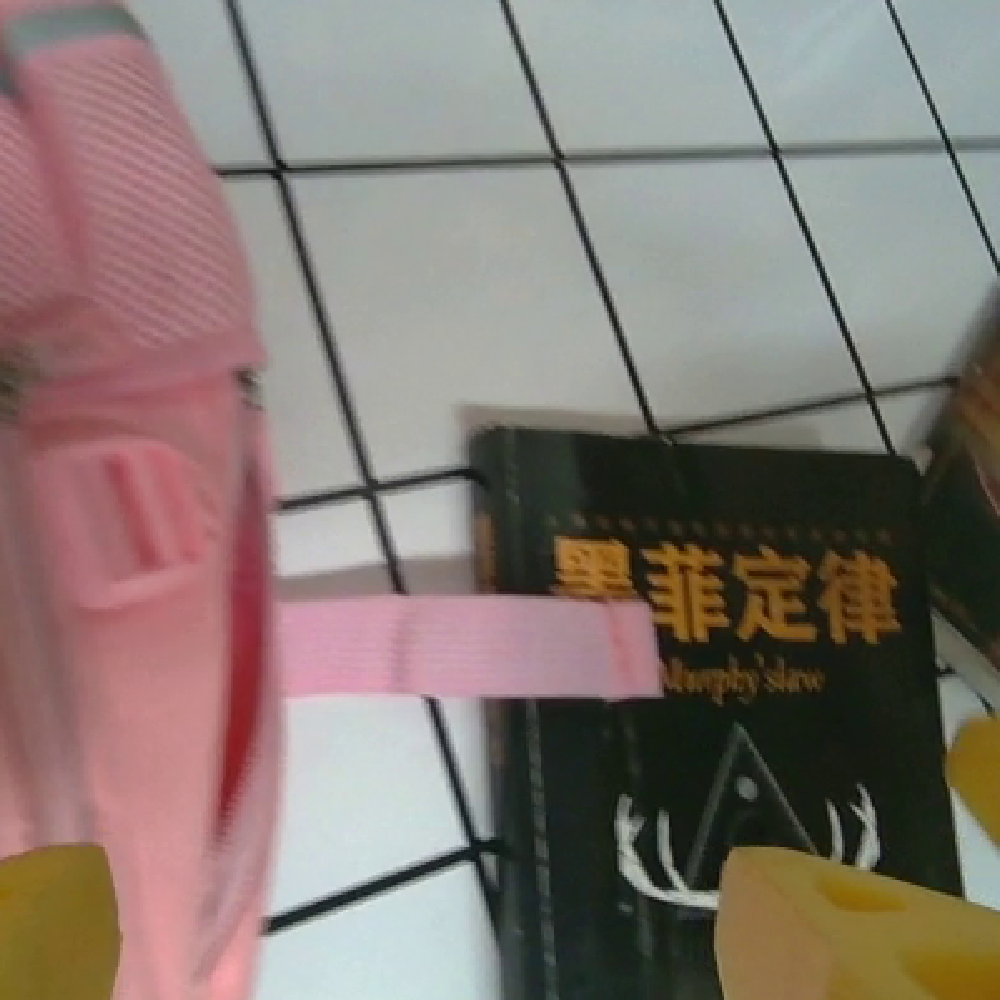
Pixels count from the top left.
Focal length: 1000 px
Which side of the frame, left or right, holds the black book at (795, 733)? Answer: right
If the camera pans right, will the black book drift toward the middle of the frame? Answer: yes
